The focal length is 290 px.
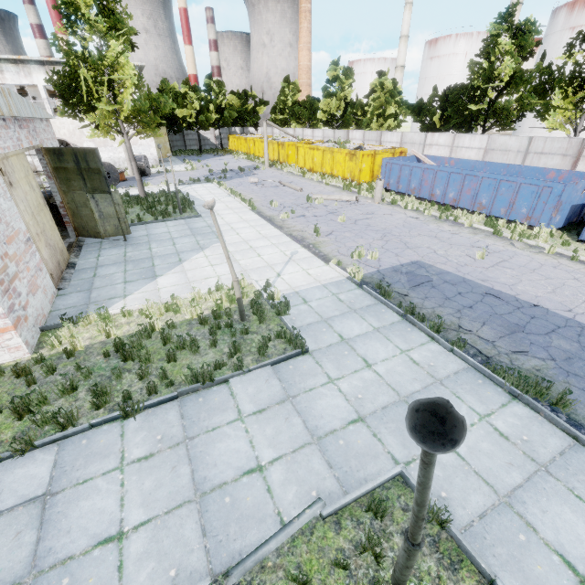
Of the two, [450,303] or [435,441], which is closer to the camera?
[435,441]

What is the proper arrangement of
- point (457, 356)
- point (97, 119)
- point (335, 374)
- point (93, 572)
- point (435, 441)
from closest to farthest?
point (435, 441) < point (93, 572) < point (335, 374) < point (457, 356) < point (97, 119)

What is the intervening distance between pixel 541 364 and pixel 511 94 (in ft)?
87.9

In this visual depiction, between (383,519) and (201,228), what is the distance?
46.9 ft

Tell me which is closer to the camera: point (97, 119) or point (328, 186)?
point (97, 119)

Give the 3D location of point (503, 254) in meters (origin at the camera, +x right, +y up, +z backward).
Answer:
(8.55, 1.54, -11.88)

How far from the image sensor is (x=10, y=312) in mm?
6609

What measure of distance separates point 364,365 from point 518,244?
1076cm

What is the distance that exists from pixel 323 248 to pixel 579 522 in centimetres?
1039

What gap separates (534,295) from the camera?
8.93m

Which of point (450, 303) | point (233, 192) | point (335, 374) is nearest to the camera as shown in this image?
point (335, 374)

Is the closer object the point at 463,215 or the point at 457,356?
the point at 457,356

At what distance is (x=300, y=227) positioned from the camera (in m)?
15.2

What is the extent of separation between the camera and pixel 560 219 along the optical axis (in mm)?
13836

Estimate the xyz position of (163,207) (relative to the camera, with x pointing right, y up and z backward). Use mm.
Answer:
(-8035, 5253, -18172)

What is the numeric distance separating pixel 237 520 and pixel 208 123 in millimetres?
56627

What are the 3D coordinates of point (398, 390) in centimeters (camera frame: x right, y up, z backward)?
(218, -201, -598)

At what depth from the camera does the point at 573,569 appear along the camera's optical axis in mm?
3596

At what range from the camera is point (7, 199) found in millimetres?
7855

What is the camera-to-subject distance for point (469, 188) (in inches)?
651

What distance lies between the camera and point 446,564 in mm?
3646

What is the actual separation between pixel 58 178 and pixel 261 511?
15.1m

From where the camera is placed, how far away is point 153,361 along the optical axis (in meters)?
6.67
